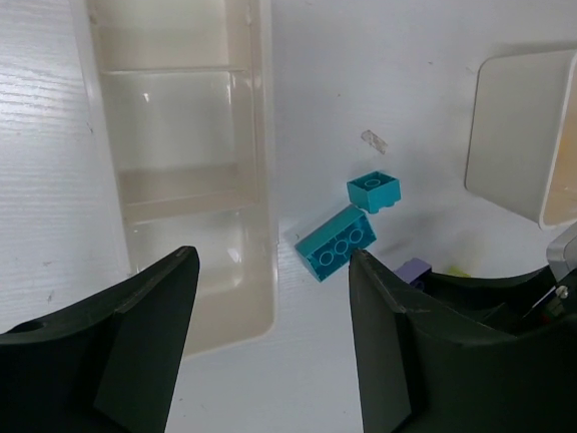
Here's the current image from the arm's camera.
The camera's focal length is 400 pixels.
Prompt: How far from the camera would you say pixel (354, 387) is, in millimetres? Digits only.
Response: 429

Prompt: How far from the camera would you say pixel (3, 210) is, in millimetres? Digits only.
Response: 243

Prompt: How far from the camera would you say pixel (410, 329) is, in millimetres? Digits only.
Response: 75

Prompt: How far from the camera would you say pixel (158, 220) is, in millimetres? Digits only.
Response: 248

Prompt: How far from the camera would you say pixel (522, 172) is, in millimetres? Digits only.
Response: 328

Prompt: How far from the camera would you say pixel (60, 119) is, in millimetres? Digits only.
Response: 240

